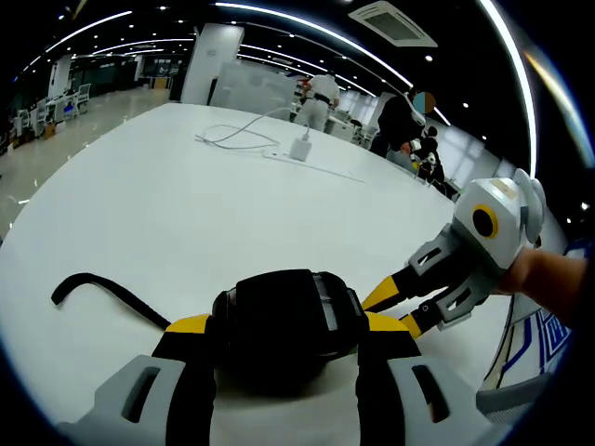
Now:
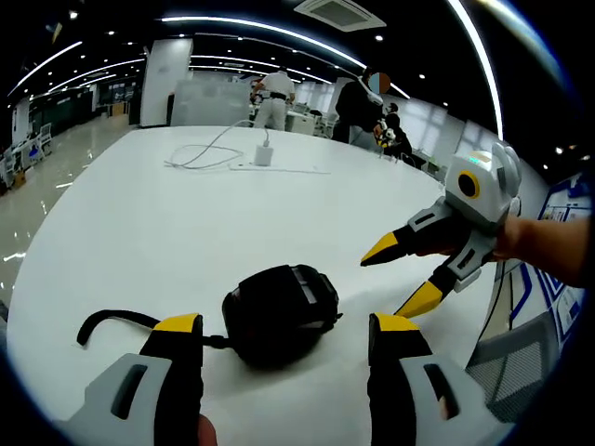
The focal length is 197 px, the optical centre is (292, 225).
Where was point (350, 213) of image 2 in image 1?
[380, 227]
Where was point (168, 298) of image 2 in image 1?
[161, 277]
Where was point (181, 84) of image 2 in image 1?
[227, 67]
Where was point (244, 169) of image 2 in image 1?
[276, 159]
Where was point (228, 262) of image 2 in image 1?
[239, 252]
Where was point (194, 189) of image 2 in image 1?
[220, 167]
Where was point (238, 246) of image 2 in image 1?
[254, 237]
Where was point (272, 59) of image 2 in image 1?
[321, 61]
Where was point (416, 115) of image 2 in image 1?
[454, 144]
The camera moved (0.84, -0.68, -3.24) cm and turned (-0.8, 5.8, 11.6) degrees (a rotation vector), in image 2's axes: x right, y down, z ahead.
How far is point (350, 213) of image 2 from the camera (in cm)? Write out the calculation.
In image 1: (380, 227)
Lens distortion: too large to triangulate
Depth by eye ≈ 40.0 cm
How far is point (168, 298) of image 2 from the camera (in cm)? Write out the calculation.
In image 1: (161, 277)
Lens distortion: too large to triangulate
Depth by eye ≈ 16.4 cm
